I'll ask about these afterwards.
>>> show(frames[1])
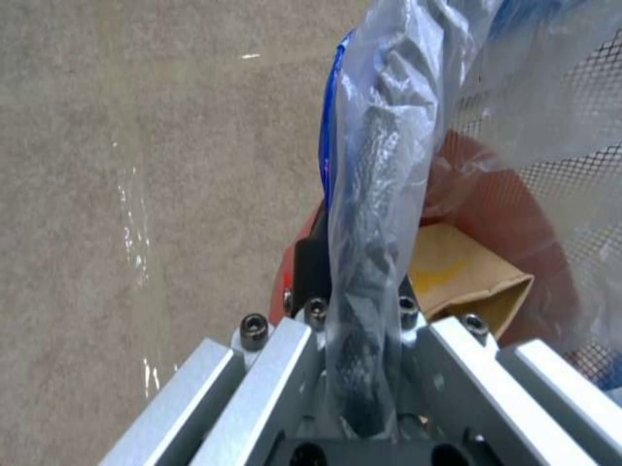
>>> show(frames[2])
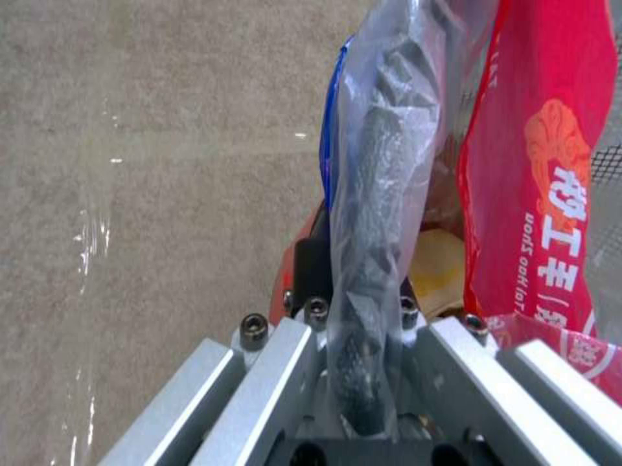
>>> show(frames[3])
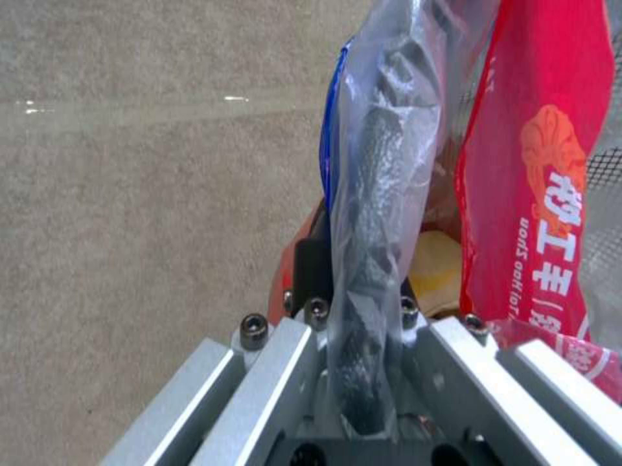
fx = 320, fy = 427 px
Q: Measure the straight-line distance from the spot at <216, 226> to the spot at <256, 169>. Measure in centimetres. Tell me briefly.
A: My estimate is 10.1 centimetres.
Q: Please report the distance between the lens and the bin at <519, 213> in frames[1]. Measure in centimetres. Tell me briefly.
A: 20.6 centimetres from the camera.
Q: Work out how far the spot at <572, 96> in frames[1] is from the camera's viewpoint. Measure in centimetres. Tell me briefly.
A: About 15.9 centimetres.
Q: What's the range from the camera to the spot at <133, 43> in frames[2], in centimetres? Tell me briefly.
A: Estimated at 54.5 centimetres.
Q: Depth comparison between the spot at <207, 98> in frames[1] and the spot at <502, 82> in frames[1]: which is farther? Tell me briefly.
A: My answer is the spot at <207, 98> in frames[1].
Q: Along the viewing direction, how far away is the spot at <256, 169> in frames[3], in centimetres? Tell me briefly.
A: Roughly 51.0 centimetres.
